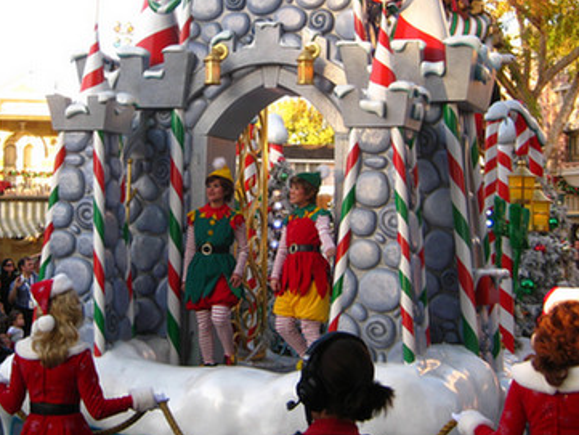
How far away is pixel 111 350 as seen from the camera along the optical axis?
8142mm

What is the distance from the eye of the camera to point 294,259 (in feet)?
26.7

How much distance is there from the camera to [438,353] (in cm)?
773

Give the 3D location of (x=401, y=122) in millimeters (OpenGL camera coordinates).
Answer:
(769, 649, -7305)

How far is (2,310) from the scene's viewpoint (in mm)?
15306

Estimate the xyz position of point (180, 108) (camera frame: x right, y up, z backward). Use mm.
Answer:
(-879, 878, -8536)

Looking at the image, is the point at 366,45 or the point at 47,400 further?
the point at 366,45

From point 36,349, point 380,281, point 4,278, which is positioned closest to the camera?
point 36,349

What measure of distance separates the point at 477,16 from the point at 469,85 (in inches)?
91.9

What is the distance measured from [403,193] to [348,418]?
4.41 meters

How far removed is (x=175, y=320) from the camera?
8531 mm

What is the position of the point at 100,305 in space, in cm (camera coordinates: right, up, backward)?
(-142, -66, -806)

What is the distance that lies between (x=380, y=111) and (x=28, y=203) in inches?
1249

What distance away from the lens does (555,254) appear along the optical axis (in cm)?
1463

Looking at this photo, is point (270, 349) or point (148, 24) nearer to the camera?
point (148, 24)

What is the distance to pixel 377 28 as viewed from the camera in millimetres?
8589

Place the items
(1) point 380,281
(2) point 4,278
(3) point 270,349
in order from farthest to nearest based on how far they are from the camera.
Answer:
(2) point 4,278 → (3) point 270,349 → (1) point 380,281

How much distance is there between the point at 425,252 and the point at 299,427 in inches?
79.7

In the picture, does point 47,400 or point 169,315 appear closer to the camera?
point 47,400

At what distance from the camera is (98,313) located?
8.06 m

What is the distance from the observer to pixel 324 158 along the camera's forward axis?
772 inches

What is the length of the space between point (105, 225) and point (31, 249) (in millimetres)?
31187

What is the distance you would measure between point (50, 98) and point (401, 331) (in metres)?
3.28
